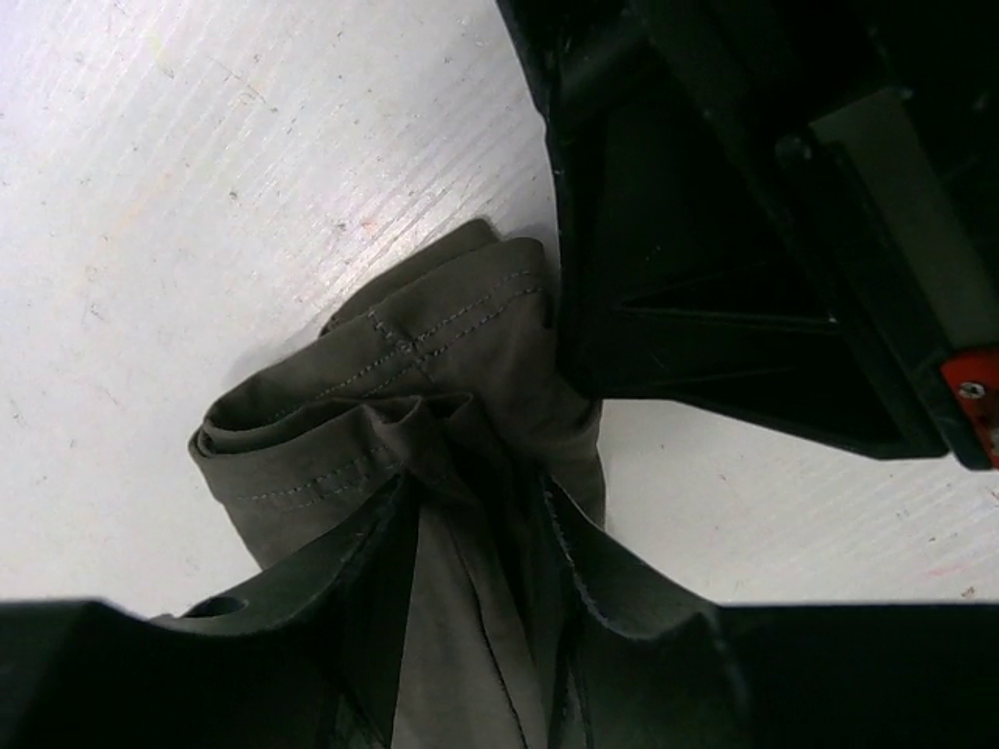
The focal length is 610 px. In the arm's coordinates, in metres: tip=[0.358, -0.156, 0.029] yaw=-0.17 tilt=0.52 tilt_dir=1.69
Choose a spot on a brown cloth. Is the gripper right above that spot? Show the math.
Brown cloth: at (428, 381)
Spot straight below the gripper: (476, 479)
Error right in the picture ~ -0.010 m
Error up in the picture ~ 0.025 m
Picture right, in the arm's axes = (cos(yaw), sin(yaw)) = (cos(-0.17), sin(-0.17)) = (0.986, -0.169)
Picture up, in the arm's axes = (-sin(yaw), cos(yaw)) = (0.169, 0.986)
Move = error right * picture right + error up * picture up = -0.010 * (0.986, -0.169) + 0.025 * (0.169, 0.986) = (-0.006, 0.026) m
New position = tip + move = (0.358, -0.156) + (-0.006, 0.026) = (0.352, -0.130) m
Distance to move = sqrt((-0.006)**2 + 0.026**2) = 0.027 m
Lined up (within 0.02 m)? 0.027 >= 0.02, so no
